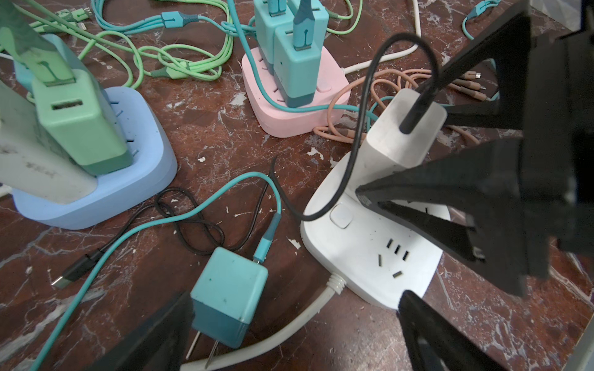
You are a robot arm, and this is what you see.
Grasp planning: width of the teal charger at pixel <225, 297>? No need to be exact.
41 millimetres
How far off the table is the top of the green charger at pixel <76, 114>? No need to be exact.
83 millimetres
